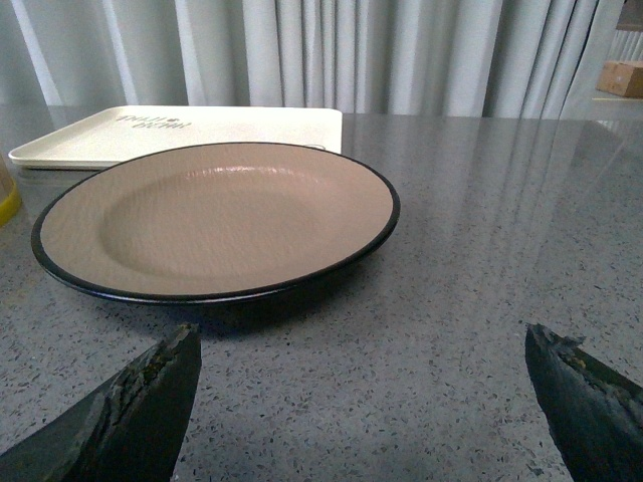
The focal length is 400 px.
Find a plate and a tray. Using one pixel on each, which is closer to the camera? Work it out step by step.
Plate: at (217, 216), depth ≈ 30.6 cm
Tray: at (181, 131), depth ≈ 57.7 cm
Depths: 30.6 < 57.7
Closer to the camera: plate
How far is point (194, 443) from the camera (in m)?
0.164
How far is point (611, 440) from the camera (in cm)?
7.3
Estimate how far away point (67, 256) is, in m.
0.211
